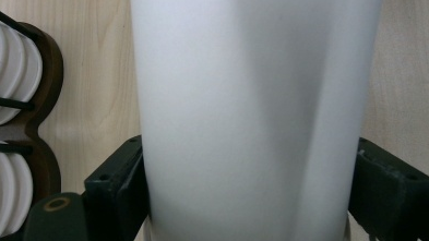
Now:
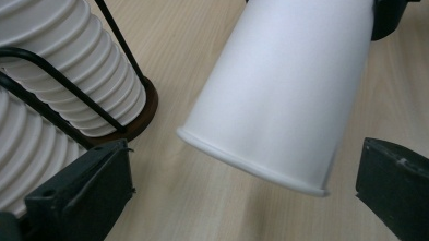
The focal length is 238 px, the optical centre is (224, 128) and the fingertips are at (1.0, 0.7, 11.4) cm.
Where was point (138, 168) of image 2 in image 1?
[68, 145]
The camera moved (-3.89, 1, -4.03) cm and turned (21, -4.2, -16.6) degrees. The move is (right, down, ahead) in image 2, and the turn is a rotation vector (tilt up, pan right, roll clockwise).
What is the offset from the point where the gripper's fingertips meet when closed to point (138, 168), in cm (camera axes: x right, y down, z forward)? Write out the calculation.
In image 1: (68, 145)
Lens distortion: small
With the camera's turn undone = (68, 145) rotated by (-21, 4.2, 16.6) degrees = (72, 189)
Shift in x = 72 - 138 = -66 px
Pixels from centre = 72 - 224 = -152 px
Depth = (focal length * move right - pixels from centre * move ahead) / shift = (238 * (-3.89) - (-152) * (-4.03)) / (-66) = (-925.82 - 612.56) / (-66) = -1538.38 / (-66) = 23.3 cm
Right of the camera ~ -8.6 cm
Down from the camera ~ 3.9 cm
From the fingertips = (right, down, depth) - fingertips = (-8.6, 3.9, 23.3) - (1.0, 0.7, 11.4) = (-9.6, 3.2, 11.9) cm
Between the fingers? no
